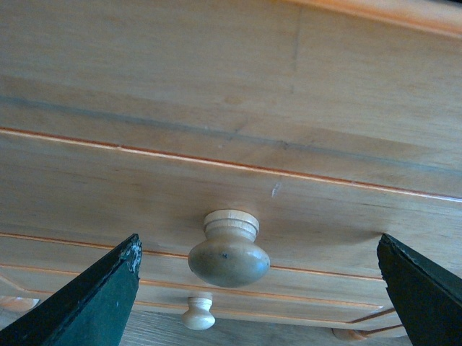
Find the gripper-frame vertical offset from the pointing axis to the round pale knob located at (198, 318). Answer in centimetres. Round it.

Move 12 centimetres down.

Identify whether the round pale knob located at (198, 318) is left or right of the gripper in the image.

From what I can see, left.

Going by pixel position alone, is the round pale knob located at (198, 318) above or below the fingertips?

In the image, the round pale knob located at (198, 318) is below the fingertips.

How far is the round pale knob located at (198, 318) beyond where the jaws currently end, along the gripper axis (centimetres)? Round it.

5 centimetres or so.

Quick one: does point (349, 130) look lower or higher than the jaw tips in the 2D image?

Point (349, 130) is higher in the 2D image.

